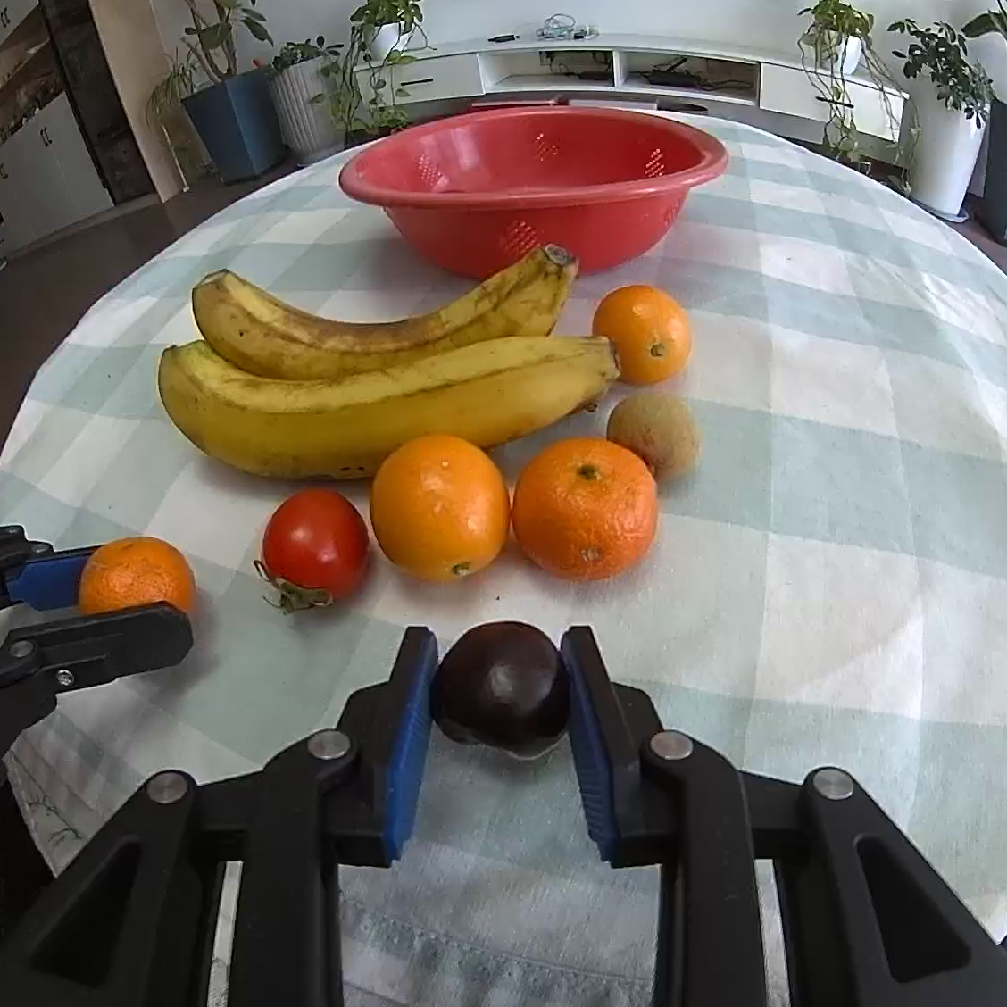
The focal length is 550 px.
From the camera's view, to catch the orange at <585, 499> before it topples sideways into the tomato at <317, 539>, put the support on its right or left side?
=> left
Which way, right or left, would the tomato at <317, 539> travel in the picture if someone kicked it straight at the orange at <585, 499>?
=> right
